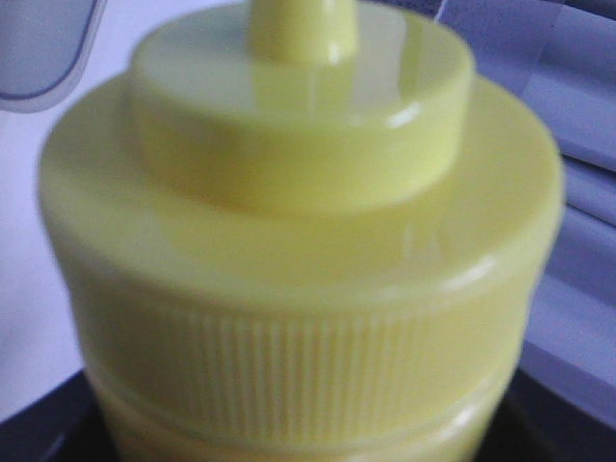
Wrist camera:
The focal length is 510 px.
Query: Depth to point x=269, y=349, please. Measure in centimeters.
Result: around 5.6 cm
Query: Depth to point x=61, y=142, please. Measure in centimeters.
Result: around 6.6 cm
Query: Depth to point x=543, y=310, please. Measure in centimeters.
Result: around 87.1 cm
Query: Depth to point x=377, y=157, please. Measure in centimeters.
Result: around 6.0 cm
